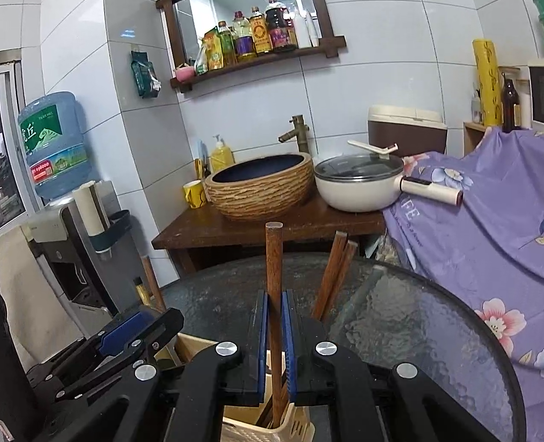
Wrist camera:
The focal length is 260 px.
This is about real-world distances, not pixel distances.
Please give distance of pixel (x=364, y=75) from pixel (x=152, y=156).

0.919m.

Please tell me whether pixel (x=197, y=319) or pixel (x=371, y=131) is farther from the camera.

Pixel (x=371, y=131).

In terms of depth, which comes first from the camera: pixel (x=440, y=126) or pixel (x=364, y=75)?

Pixel (x=440, y=126).

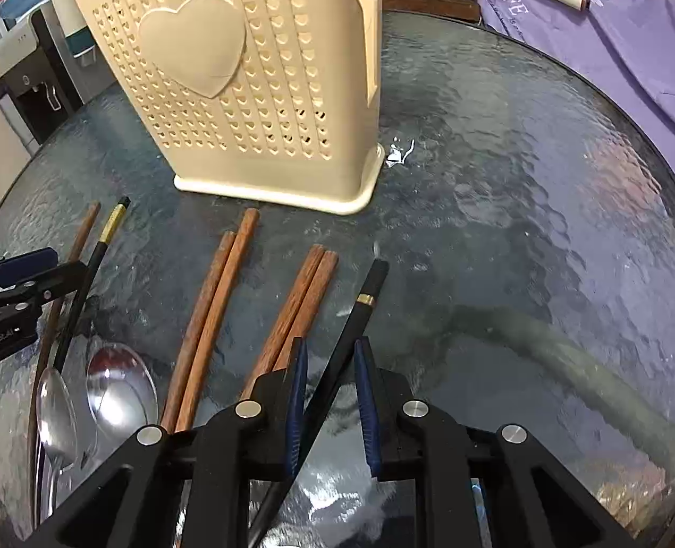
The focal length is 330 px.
Please give distance of pixel (x=434, y=140) from pixel (x=436, y=292).

0.115m.

Please tell me whether pixel (x=434, y=140) or pixel (x=552, y=36) is farther from the camera.

Pixel (x=552, y=36).

In terms of depth, which comes first from the camera: pixel (x=366, y=75) or pixel (x=436, y=292)?

Pixel (x=366, y=75).

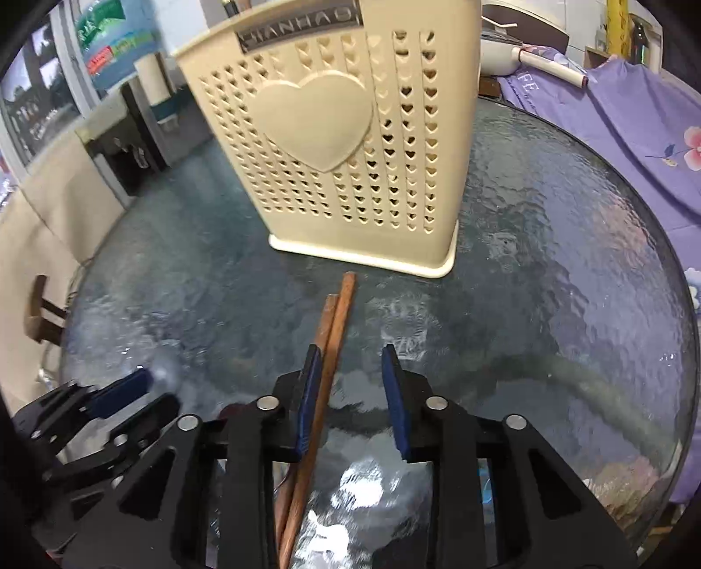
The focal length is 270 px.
Please give distance of pixel (x=356, y=481) from pixel (x=417, y=222).

0.134m.

Please tell me whether pixel (x=146, y=224) or pixel (x=255, y=440) is farther from the camera.

Pixel (x=146, y=224).

In terms of depth, which comes first from the camera: pixel (x=356, y=481) or pixel (x=211, y=233)?

Pixel (x=356, y=481).

